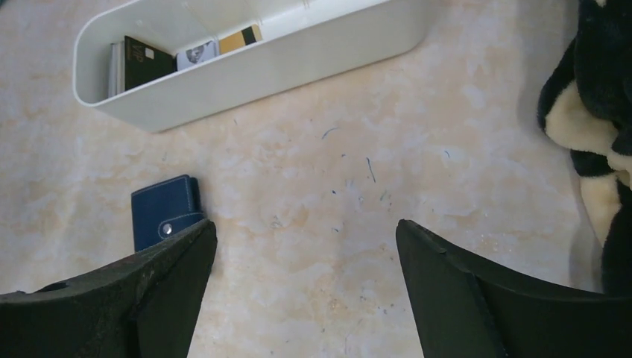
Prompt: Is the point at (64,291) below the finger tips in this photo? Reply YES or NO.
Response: YES

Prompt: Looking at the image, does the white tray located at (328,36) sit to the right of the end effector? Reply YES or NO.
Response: YES

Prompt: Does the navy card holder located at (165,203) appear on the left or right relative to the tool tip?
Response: Left

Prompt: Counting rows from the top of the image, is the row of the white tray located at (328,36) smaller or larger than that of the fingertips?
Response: Smaller

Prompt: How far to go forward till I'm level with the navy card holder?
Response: 10.8cm

